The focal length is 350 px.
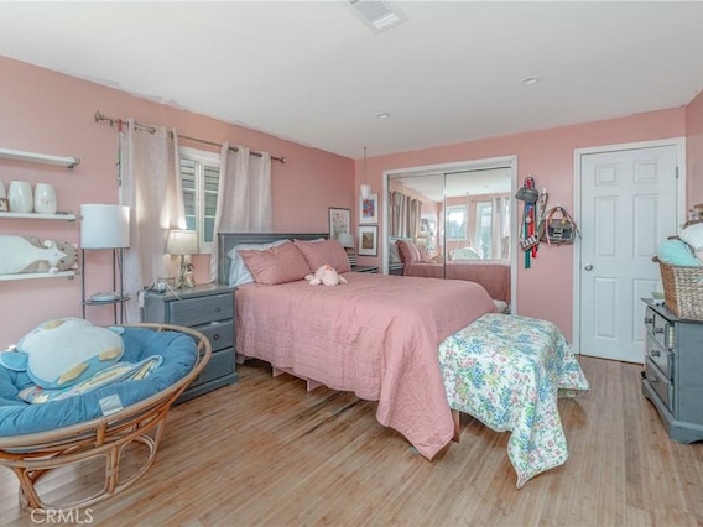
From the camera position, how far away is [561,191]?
3684 millimetres

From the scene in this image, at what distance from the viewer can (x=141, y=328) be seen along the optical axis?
7.96 ft

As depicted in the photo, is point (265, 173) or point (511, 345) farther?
point (265, 173)

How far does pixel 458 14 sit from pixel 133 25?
1785mm

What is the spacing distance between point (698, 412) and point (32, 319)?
13.9 ft

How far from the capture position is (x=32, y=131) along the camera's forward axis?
97.1 inches

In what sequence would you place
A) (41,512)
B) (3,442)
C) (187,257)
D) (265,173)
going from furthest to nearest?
(265,173), (187,257), (41,512), (3,442)

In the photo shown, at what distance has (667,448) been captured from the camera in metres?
1.95

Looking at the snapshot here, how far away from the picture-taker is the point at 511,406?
6.11ft

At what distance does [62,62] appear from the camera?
95.8 inches

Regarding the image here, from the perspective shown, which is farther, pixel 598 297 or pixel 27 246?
pixel 598 297

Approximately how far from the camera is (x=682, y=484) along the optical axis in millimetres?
1671

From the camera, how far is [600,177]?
3478 millimetres

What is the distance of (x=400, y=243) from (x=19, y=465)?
4.26 meters

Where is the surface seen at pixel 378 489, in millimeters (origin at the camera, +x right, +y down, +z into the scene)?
(132, 1098, 1713)

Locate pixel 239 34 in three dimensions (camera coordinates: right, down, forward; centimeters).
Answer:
(-65, -134, 208)

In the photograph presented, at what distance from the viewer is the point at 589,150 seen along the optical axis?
11.5 feet

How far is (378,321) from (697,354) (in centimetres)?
183

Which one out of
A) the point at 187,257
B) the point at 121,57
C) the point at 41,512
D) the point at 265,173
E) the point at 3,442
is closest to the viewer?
the point at 3,442

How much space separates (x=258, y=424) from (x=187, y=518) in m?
0.80

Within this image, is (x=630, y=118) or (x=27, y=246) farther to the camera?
(x=630, y=118)

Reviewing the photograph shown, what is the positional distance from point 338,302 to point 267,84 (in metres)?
1.76

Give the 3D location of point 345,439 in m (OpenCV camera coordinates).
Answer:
(-0.03, 1.08, 2.16)
